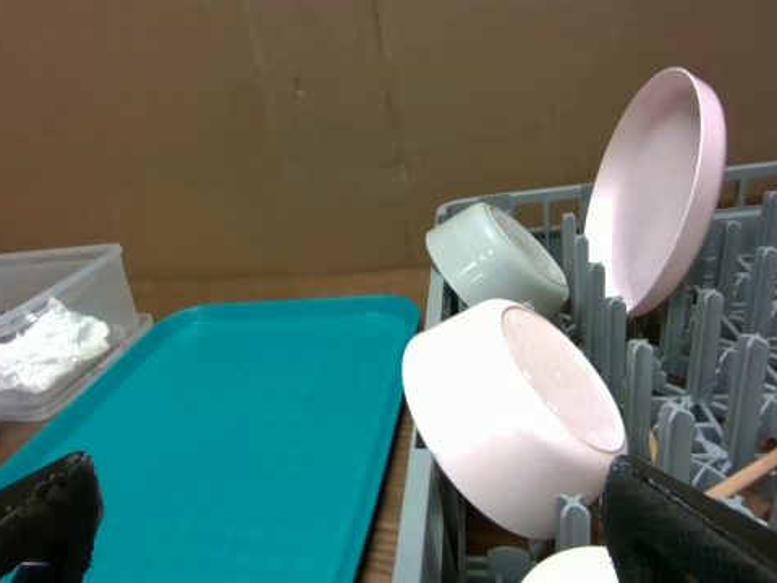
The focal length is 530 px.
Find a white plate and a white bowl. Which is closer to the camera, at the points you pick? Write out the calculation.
White plate: at (661, 175), depth ≈ 39.2 cm
White bowl: at (509, 399), depth ≈ 21.8 cm
Comparison: 21.8 < 39.2
Closer: white bowl
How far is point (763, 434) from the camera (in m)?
0.300
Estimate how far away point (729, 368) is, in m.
0.340
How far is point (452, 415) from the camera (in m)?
0.226
